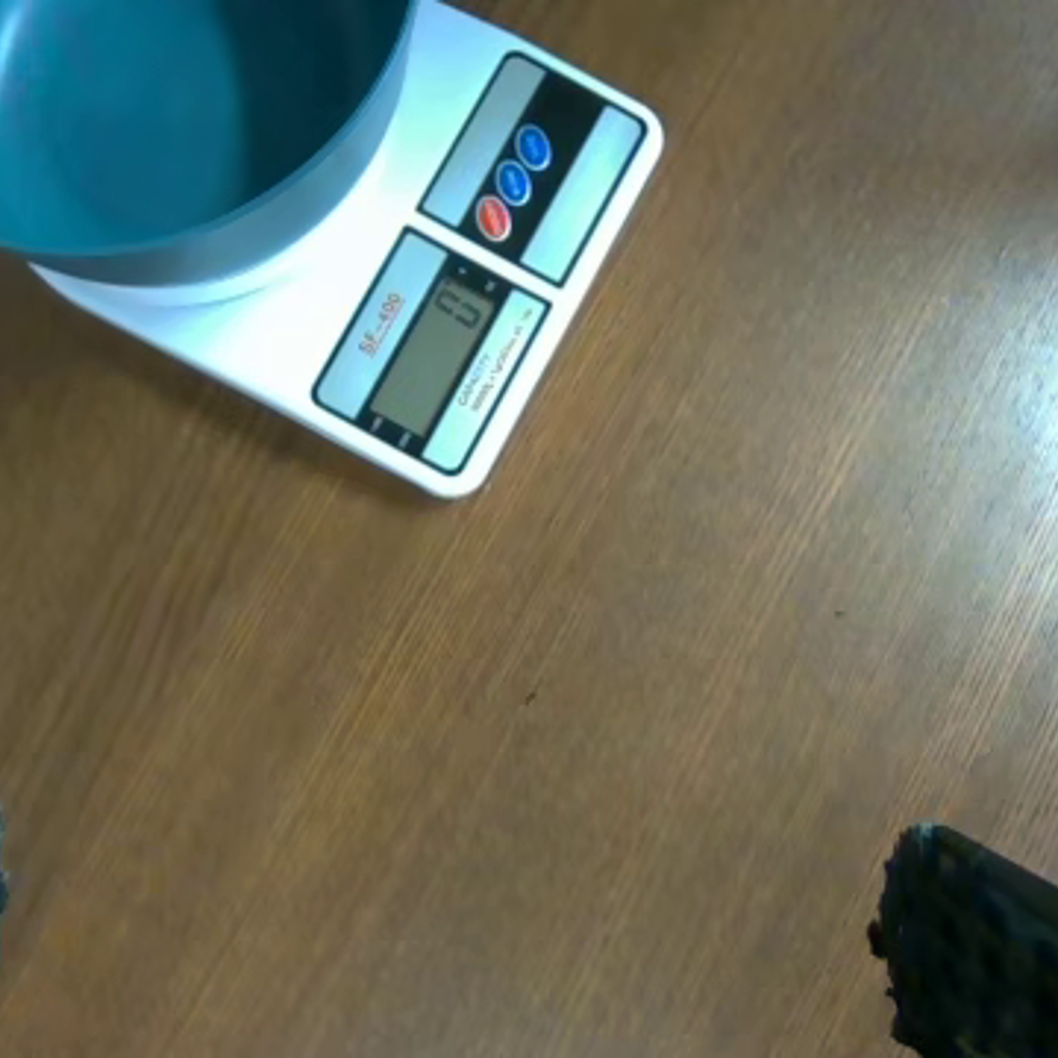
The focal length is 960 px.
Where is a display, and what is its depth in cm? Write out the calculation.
Position in the image: (451, 324)
Opposite edges: (396, 421), (469, 291)
Size in pixels = √((469 − 396)² + (421 − 291)²) = 149 px
Physical size ≈ 5.0 cm
Depth = focal length × physical size / size in pixels = 960 × 5.0 / 149 = 32.2 cm
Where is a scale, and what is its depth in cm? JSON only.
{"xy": [386, 333], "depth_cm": 31.5}
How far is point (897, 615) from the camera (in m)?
0.313
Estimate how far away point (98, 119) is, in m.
0.313
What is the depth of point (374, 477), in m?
0.328
